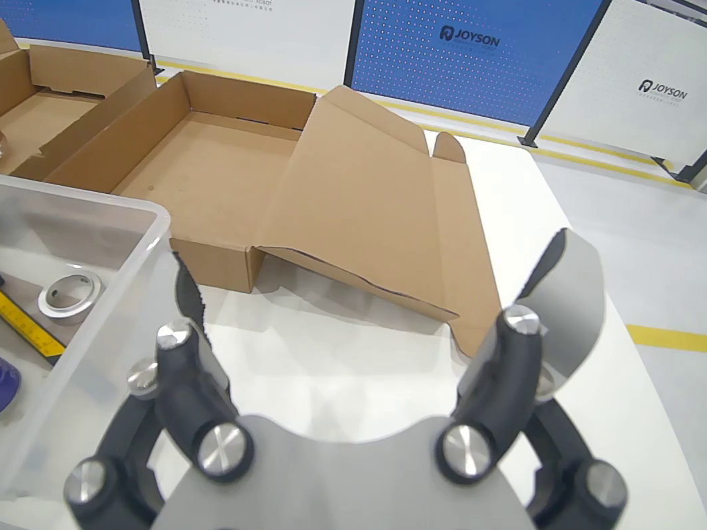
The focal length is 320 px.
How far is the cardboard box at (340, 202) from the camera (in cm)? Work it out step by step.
Actual span ≈ 48.0 cm
Opposite edges: (93, 137), (485, 241)
Apparent span = √((485 − 93)² + (241 − 137)²) = 406 px
Distance from the camera = focal length × actual span / apparent span = 320 × 48.0 / 406 = 37.8 cm
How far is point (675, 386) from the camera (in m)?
1.15
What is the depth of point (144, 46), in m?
2.28
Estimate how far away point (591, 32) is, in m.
1.94
